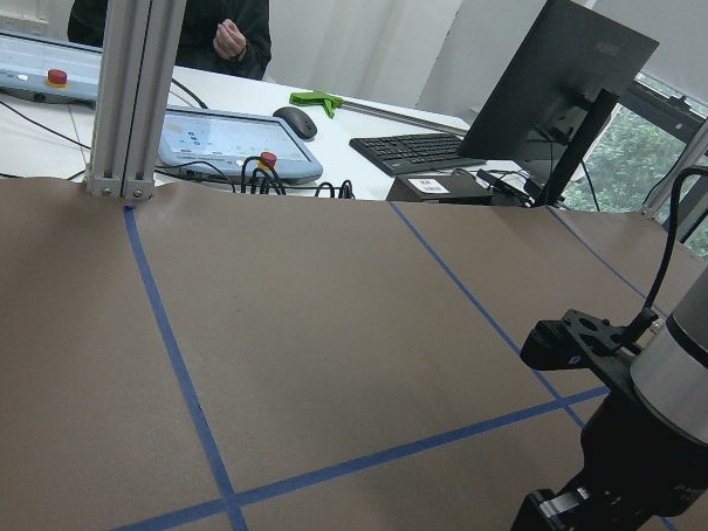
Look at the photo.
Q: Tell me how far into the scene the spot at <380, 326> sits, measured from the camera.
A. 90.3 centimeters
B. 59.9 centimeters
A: B
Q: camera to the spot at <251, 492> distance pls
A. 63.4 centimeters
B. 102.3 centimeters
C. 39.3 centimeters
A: C
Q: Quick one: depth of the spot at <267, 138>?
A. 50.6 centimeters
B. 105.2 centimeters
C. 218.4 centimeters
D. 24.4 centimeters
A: B
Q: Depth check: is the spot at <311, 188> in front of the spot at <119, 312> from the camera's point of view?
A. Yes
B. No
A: B
